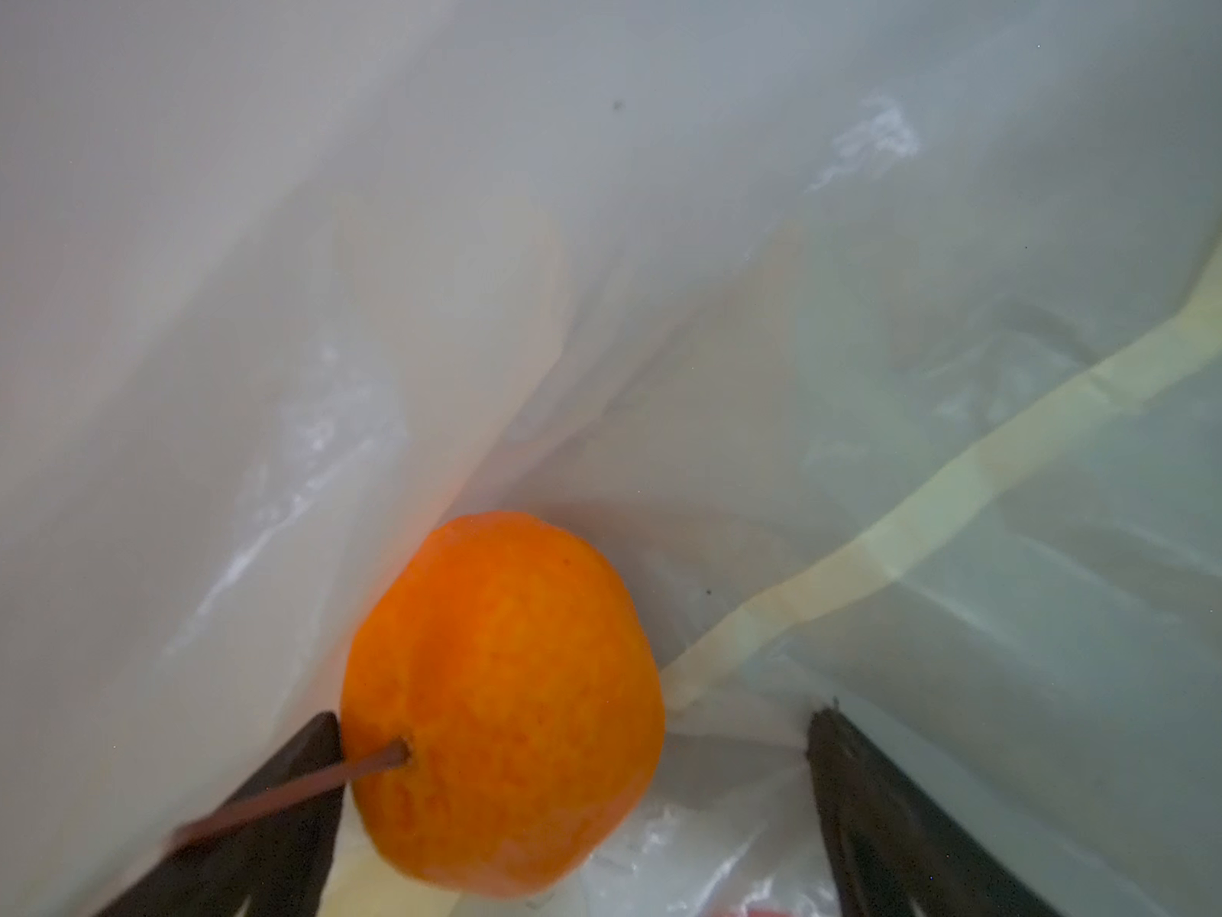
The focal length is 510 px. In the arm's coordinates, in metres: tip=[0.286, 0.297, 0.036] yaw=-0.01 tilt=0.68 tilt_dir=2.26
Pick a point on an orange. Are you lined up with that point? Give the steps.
Orange: at (502, 698)
Where the gripper would land if lowered straight down: (580, 737)
Gap right in the image ≈ -0.002 m
Gap up in the image ≈ 0.014 m
Image right, in the arm's axes = (cos(yaw), sin(yaw)) = (cos(-0.01), sin(-0.01)) = (1.000, -0.010)
Image up, in the arm's axes = (-sin(yaw), cos(yaw)) = (0.010, 1.000)
Move = gap right × image right + gap up × image up = -0.002 × (1.000, -0.010) + 0.014 × (0.010, 1.000) = (-0.002, 0.014) m
Goal = tip + move = (0.286, 0.297) + (-0.002, 0.014) = (0.284, 0.311) m
Length of the move = √((-0.002)² + 0.014²) = 0.014 m
Lined up (within 0.02 m)? 0.014 < 0.02, so yes
